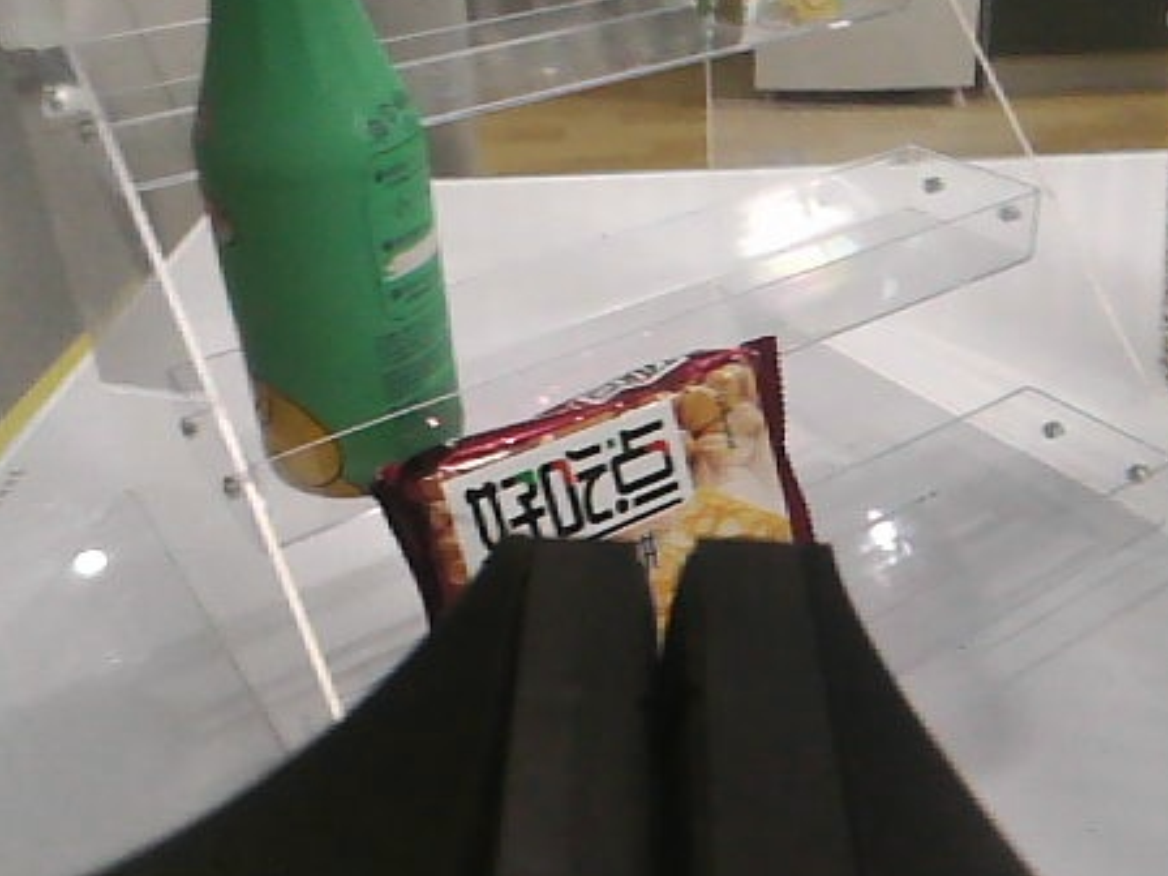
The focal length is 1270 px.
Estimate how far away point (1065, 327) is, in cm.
70.3
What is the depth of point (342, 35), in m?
0.358
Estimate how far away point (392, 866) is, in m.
0.070
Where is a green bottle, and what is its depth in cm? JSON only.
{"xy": [308, 126], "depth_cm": 35.5}
